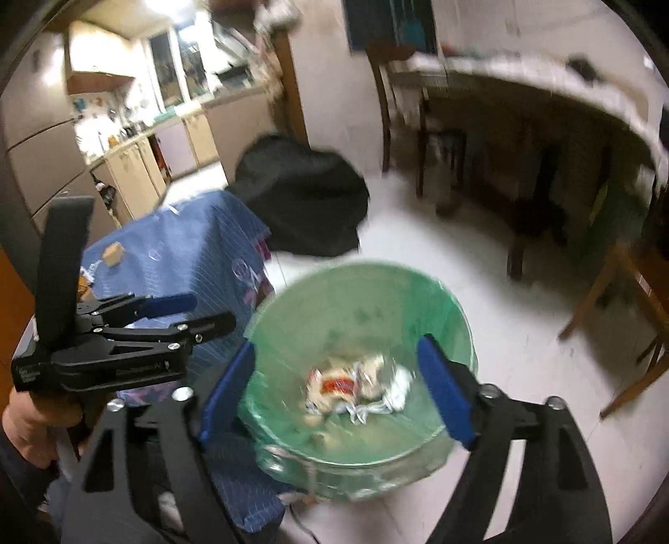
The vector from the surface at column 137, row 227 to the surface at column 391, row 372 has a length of 65.7 cm.
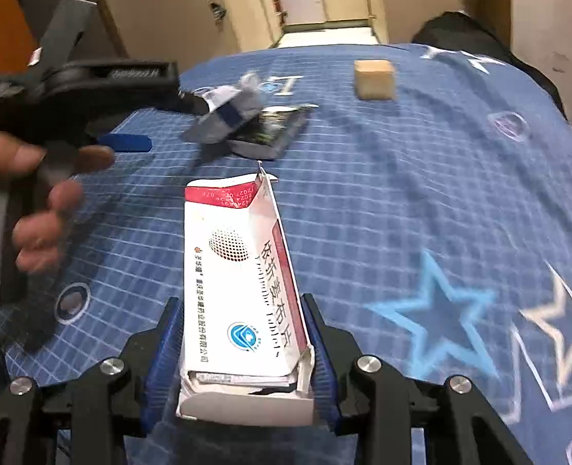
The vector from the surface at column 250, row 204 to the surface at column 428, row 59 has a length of 38.3 cm.
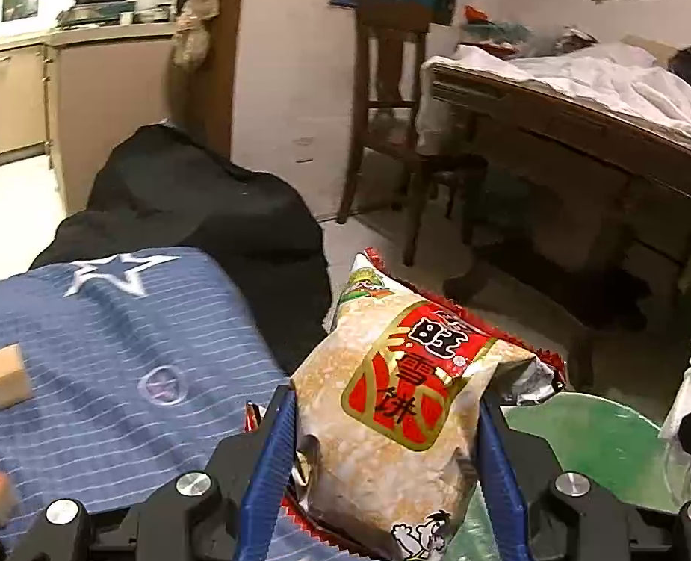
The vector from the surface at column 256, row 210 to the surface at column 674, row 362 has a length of 147.6 cm.
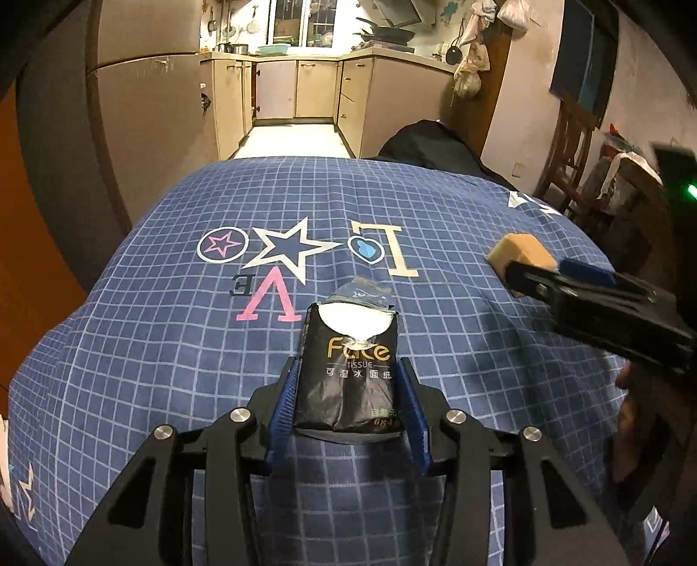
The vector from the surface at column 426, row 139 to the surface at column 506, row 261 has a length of 116.5 cm.
